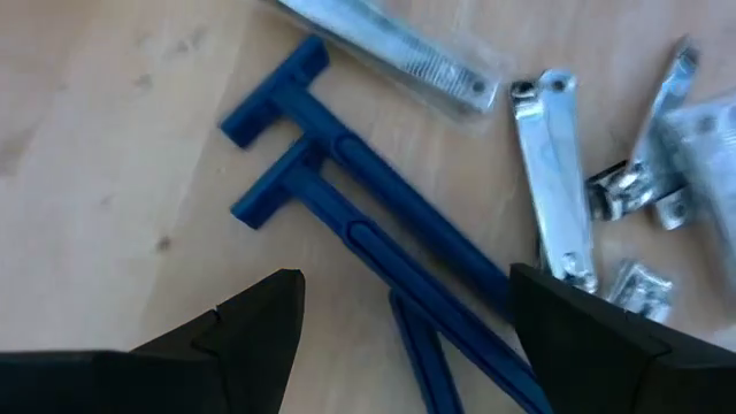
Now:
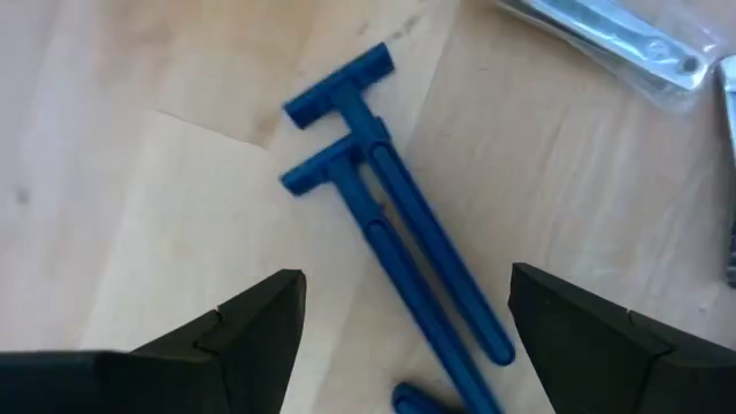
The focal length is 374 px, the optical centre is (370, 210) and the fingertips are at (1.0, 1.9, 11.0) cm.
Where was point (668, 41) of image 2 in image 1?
[455, 62]
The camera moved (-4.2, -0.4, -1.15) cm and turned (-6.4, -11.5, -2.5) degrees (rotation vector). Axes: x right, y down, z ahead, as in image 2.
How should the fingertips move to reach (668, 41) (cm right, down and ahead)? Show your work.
Match in image 1: (455, 62)
Lens distortion: small
Corrected for the turn = (455, 62) rotated by (6.4, 11.5, 2.5) degrees = (555, 4)
Disparity in x = 555 - 668 = -113 px
Pixels from centre = 555 - 370 = 185 px
Depth = (focal length × move right - pixels from centre × move ahead) / disparity = (374 × (-4.2) - 185 × (-1.15)) / (-113) = (-1570.8 - (-212.75)) / (-113) = -1358.05 / (-113) = 12.0 cm
Right of the camera ≈ 9.7 cm
Down from the camera ≈ -5.5 cm
From the fingertips = (right, down, depth) - fingertips = (9.7, -5.5, 12.0) - (1.0, 1.9, 11.0) = (8.7, -7.4, 1.0) cm
Between the fingers? no
